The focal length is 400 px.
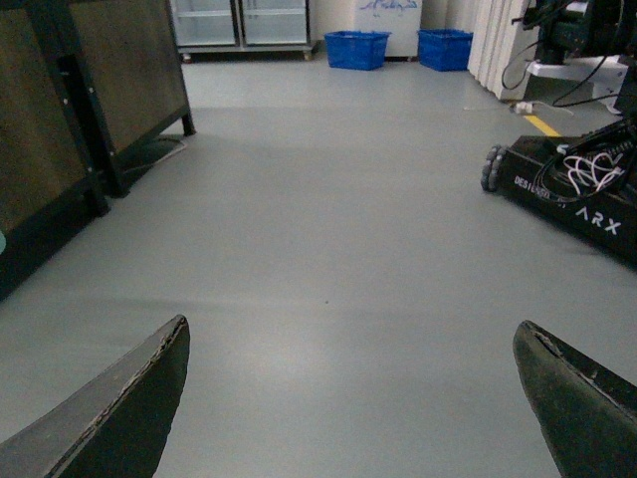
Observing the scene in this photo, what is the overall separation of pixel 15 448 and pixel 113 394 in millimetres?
15

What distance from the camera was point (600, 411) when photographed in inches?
2.84

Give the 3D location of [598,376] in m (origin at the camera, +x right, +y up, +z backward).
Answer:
(0.054, -0.026, -0.075)

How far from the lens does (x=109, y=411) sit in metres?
0.07

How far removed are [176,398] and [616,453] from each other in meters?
0.09

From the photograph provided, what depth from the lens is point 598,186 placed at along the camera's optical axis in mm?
958

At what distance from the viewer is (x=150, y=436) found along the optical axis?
0.08m

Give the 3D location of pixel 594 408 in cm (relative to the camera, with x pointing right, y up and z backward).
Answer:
(5.2, -3.1, -7.3)

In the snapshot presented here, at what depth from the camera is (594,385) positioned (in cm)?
7.3

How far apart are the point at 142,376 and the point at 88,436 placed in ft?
0.05

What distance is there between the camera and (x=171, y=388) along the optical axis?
0.09 m

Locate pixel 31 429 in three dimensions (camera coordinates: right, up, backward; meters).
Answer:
(-0.046, -0.030, -0.063)

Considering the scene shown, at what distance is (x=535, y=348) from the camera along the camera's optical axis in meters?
0.09

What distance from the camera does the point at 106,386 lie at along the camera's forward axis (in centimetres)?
7.2

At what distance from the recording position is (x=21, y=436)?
0.06 m
